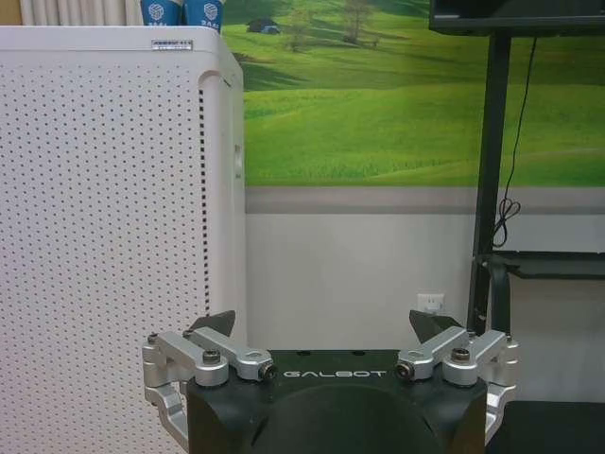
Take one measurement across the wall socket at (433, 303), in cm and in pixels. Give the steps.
Physical size ~ 8.2 cm
Edges: (418, 303), (443, 303)
Size in pixels = 443 - 418 = 25 px
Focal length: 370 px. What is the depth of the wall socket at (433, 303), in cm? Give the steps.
Distance from the camera = focal length * physical size / size in pixels = 370 * 8.2 / 25 = 121.4 cm
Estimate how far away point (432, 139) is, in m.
1.12
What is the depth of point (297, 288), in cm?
121.3
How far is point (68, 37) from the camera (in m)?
0.63
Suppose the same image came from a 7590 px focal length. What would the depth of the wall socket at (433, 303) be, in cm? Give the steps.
Distance from the camera = focal length * physical size / size in pixels = 7590 * 8.2 / 25 = 2489.5 cm
